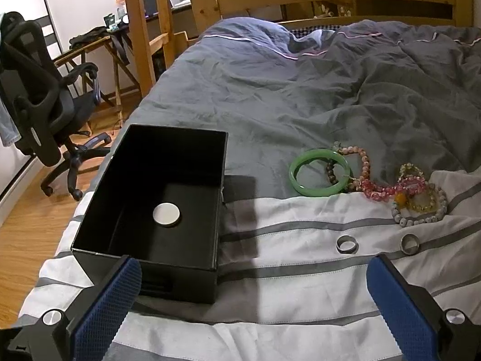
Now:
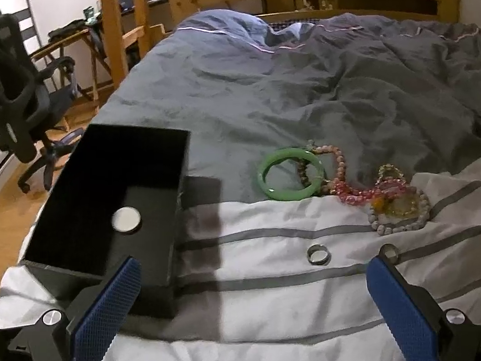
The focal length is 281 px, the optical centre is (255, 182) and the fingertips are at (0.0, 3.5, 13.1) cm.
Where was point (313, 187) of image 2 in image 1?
[341, 185]
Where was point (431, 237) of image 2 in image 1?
[448, 228]
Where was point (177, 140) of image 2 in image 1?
[215, 140]
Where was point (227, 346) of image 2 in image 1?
[266, 327]
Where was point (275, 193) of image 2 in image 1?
[305, 189]
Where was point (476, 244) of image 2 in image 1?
out of view
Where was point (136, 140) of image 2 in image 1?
[174, 140]
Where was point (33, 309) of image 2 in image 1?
[75, 296]
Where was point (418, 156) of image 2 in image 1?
[436, 156]
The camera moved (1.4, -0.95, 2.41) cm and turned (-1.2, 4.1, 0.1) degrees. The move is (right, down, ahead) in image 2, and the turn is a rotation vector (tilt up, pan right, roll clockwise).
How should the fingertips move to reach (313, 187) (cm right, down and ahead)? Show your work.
In image 1: (341, 185)
Lens distortion: small
With the camera's turn undone = (341, 185) rotated by (1.2, -4.1, -0.1) degrees = (319, 179)
Disparity in y = 179 - 187 = -8 px, too small to triangulate
Estimated depth ≈ 29.4 cm
Right of the camera = (x - centre x) × depth / focal length = (313 - 255) × 29.4 / 281 = 6.1 cm
Down from the camera = (y - centre y) × depth / focal length = (187 - 182) × 29.4 / 281 = 0.5 cm
Offset = (right, down, depth) - fingertips = (6.1, 0.5, 29.4) - (0.0, 3.5, 13.1) = (6.1, -3.0, 16.3) cm
Would the fingertips close on that exact spot? no
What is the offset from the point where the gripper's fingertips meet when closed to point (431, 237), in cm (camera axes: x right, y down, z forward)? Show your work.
In image 1: (448, 228)
Lens distortion: large, but it has little effect on this depth
With the camera's turn undone = (448, 228) rotated by (1.2, -4.1, -0.1) degrees = (419, 220)
Disparity in y = 220 - 237 = -17 px
Pixels from centre = 220 - 182 = 38 px
Depth = (focal length × move down - pixels from centre × move ahead) / disparity = (281 × (-0.95) - 38 × 2.41) / (-17) = (-266.95 - 91.58) / (-17) = -358.53 / (-17) = 21.1 cm
Right of the camera ≈ 15.7 cm
Down from the camera ≈ 4.8 cm
Offset = (right, down, depth) - fingertips = (15.7, 4.8, 21.1) - (0.0, 3.5, 13.1) = (15.7, 1.3, 8.0) cm
Would the fingertips close on that exact spot? no
